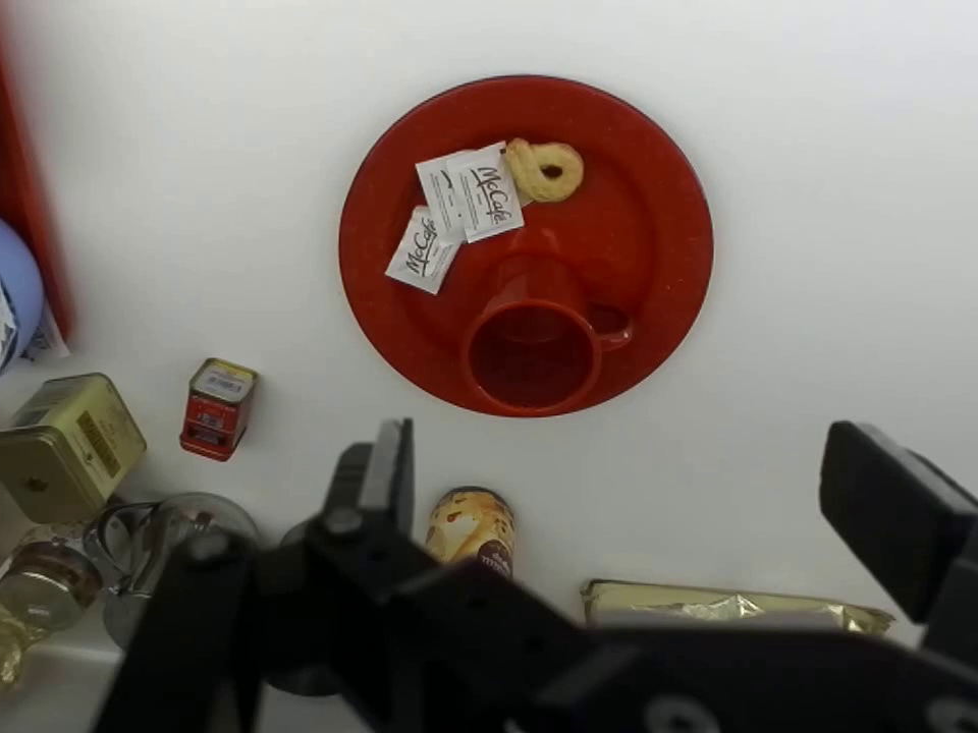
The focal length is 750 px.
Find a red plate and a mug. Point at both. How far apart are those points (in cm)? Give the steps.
Red plate: at (656, 224), depth ≈ 48.2 cm
Mug: at (534, 350), depth ≈ 51.7 cm
Difference across the image ≈ 11.1 cm
Depth difference = 51.7 − 48.2 = 3.5 cm
Total distance = √(difference across the image² + depth difference²) = √(11.1² + 3.5²) = 11.6 cm
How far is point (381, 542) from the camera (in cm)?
11.2
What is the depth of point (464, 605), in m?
0.091
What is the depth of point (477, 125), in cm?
46.2
